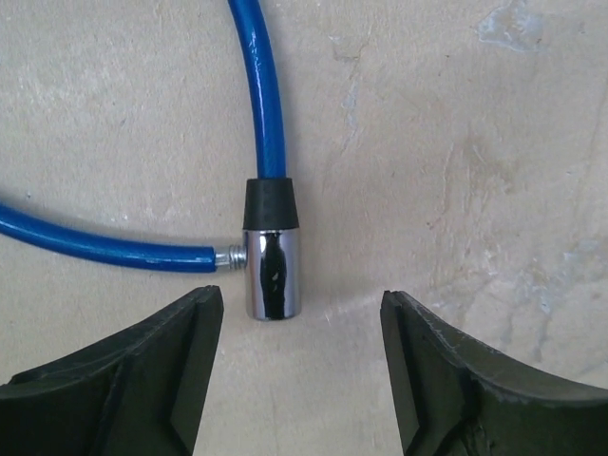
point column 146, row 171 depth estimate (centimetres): 18.8
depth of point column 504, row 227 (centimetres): 19.4
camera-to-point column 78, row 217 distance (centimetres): 19.0
